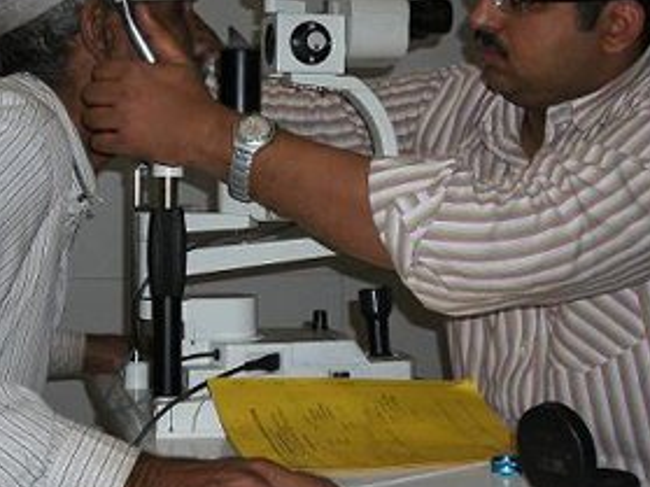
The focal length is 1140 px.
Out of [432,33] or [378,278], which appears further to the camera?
[378,278]

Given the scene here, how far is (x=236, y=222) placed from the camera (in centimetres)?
138

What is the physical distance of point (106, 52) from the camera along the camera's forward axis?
135 cm

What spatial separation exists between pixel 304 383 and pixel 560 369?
1.09ft

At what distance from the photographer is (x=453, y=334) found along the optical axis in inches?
63.3

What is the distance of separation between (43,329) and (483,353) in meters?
0.59

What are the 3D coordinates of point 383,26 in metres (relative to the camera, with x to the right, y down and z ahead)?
(0.07, -0.25, 1.31)

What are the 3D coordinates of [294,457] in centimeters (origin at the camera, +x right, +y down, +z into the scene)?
(-3, 20, 107)

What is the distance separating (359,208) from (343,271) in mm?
1370

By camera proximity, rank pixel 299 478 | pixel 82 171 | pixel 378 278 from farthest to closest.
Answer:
pixel 378 278
pixel 82 171
pixel 299 478

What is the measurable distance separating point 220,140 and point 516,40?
0.45 m

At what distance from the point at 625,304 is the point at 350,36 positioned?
18.2 inches

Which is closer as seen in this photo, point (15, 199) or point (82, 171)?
point (15, 199)

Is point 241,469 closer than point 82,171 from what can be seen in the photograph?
Yes

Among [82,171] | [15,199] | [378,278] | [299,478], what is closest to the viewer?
[299,478]

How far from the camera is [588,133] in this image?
1.39 m

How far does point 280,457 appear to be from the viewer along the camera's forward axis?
42.0 inches

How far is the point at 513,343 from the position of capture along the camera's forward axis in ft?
4.86

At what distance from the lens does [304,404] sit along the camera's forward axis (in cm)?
122

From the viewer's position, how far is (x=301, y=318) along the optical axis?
102 inches

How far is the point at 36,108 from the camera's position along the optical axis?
3.76ft

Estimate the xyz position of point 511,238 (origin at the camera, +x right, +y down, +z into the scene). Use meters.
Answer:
(0.20, -0.01, 1.22)

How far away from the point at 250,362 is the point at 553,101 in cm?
53
